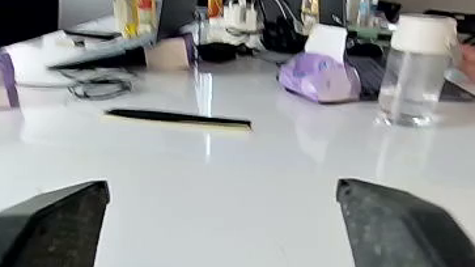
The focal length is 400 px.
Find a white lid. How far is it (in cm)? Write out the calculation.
Pixel: (424, 34)
Edges: (423, 52), (425, 16)
Size in the image = √((425 - 423)² + (52 - 16)²) = 36 px
Real size ≈ 5.0 cm
Distance = focal length × real size / size in the image = 400 × 5.0 / 36 = 55.6 cm
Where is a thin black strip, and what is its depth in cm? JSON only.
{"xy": [177, 119], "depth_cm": 57.7}
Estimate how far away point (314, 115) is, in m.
0.628
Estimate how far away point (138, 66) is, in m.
0.857
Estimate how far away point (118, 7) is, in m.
1.206
